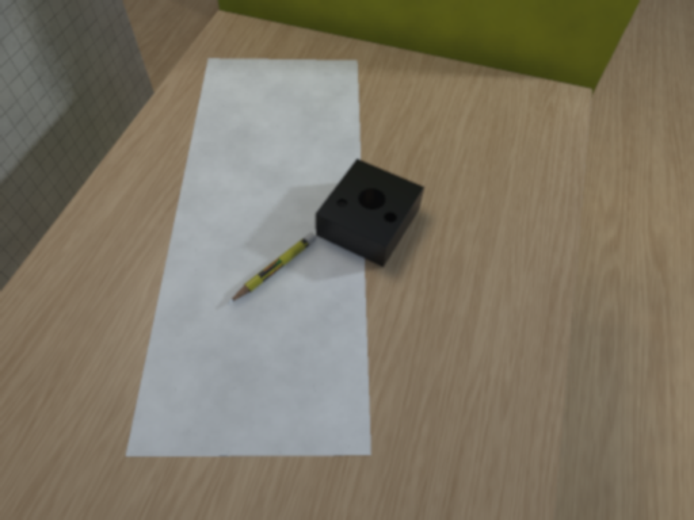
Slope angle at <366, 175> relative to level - 0°
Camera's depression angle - 57°
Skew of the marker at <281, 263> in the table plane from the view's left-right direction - 46°
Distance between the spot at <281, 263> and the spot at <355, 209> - 4 inches
